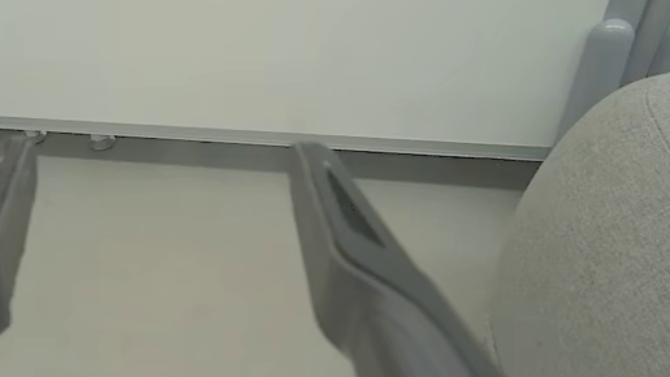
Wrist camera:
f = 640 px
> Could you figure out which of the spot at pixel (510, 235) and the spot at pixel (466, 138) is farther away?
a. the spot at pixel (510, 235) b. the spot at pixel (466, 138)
b
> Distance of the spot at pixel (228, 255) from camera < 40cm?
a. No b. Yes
a
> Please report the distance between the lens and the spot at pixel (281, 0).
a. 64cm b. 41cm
a
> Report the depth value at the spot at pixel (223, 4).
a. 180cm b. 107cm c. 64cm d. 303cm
c
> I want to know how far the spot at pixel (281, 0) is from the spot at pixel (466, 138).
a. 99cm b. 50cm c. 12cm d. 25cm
d
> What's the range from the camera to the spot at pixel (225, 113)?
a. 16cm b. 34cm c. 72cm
c
